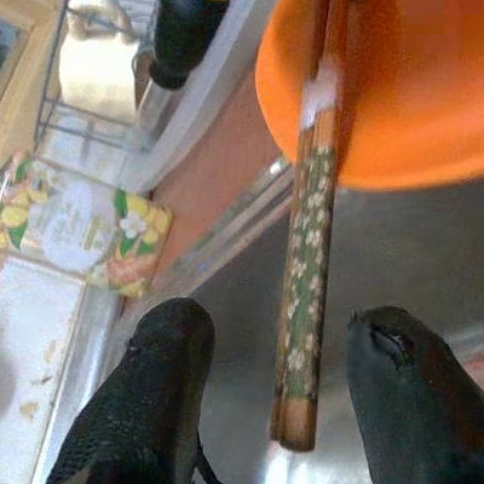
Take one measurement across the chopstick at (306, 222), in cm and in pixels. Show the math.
True size ≈ 1.0 cm
Edge pixels: (290, 221), (332, 224)
Size in the image = √((332 - 290)² + (224 - 221)²) = 42 px
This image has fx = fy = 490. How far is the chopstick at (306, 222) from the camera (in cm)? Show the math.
Distance from the camera = focal length · true size / size in the image = 490 · 1.0 / 42 = 11.7 cm
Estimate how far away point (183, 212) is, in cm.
36.0
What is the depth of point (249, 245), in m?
0.23
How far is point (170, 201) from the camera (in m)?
0.41
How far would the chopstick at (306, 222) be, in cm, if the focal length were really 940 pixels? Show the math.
Distance from the camera = focal length · true size / size in the image = 940 · 1.0 / 42 = 22.4 cm
